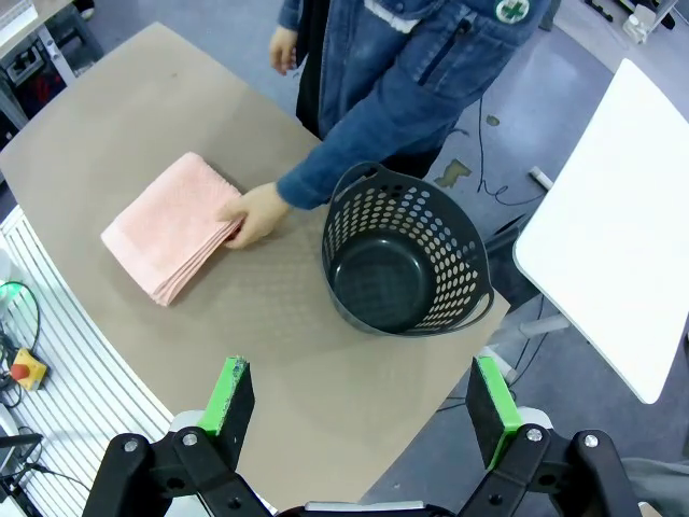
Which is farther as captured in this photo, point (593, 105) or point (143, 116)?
point (593, 105)

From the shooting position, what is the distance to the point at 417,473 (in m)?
1.513

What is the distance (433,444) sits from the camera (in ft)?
5.103

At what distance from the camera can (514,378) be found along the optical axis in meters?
1.660

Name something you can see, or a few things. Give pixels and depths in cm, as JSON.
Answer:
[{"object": "towel", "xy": [173, 225], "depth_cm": 66.3}]

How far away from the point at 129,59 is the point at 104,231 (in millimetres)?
501

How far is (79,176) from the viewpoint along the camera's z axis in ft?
2.383

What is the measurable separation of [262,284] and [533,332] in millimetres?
886

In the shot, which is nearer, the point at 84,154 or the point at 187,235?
the point at 187,235

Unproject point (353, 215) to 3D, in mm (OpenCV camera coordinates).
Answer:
(13, -82, 640)

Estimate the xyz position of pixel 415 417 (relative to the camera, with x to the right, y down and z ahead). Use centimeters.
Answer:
(12.7, 27.9, 67.5)

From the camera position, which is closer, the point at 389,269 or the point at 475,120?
the point at 389,269

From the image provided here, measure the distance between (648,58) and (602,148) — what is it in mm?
3267

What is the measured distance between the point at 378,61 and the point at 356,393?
55.2 cm

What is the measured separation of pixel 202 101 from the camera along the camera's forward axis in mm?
809

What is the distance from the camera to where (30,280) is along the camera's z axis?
78.0 cm

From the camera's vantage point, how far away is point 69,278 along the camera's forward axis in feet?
2.179

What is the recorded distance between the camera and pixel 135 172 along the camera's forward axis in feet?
2.439
